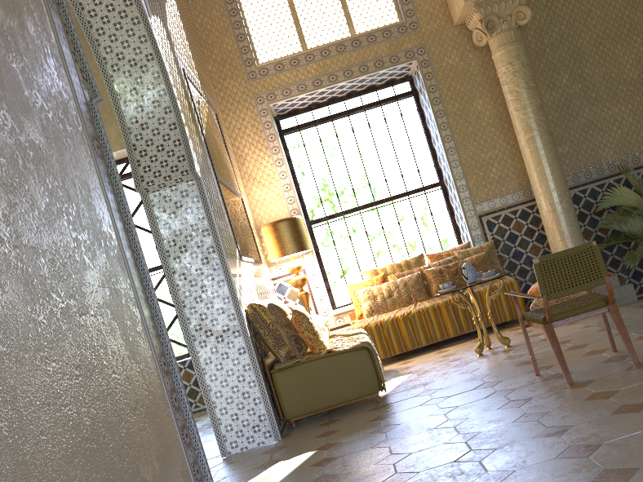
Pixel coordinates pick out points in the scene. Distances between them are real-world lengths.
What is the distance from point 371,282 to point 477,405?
5.93 m

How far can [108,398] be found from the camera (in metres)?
3.44

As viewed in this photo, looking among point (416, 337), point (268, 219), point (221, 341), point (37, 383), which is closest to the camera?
point (37, 383)

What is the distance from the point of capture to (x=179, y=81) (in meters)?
9.17

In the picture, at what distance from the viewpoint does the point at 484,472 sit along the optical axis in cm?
479

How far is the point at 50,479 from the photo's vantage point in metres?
2.62

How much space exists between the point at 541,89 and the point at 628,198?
2.67 meters

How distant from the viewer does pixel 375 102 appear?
1423 cm

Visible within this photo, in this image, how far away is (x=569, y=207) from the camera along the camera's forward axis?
12.2m

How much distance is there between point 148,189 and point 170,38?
98.2 inches

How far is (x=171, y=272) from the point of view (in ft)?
26.8

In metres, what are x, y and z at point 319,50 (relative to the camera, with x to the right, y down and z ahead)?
(-0.03, -3.43, 13.35)

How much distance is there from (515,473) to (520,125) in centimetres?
880

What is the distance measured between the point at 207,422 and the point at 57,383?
8810mm

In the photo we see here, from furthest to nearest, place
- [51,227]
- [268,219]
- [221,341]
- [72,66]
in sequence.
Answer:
1. [268,219]
2. [221,341]
3. [72,66]
4. [51,227]

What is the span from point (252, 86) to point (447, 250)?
182 inches

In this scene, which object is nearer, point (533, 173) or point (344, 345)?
point (344, 345)

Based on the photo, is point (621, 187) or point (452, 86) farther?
point (452, 86)

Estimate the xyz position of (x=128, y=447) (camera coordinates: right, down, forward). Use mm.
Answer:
(-937, 1003, 3483)

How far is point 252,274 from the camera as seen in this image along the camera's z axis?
10.4 m

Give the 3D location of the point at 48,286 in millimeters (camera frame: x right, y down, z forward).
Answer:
(-1187, 201, 3178)

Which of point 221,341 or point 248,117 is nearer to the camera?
point 221,341

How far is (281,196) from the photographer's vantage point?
13.2m
